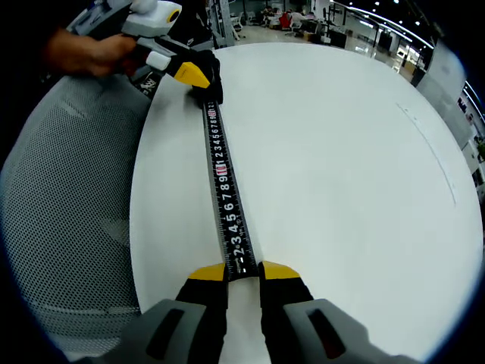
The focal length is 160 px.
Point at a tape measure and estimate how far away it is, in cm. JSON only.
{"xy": [235, 239], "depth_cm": 12.7}
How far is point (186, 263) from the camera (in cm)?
13.0
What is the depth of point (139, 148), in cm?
20.5
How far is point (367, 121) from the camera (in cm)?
19.1
